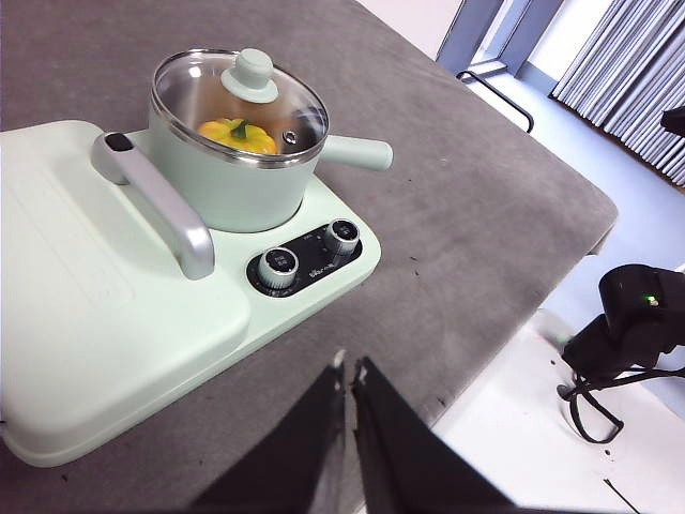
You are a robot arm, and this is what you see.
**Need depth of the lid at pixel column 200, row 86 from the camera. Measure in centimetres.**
About 43.7 centimetres

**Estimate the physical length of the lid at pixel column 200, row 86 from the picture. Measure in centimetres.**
About 15.6 centimetres

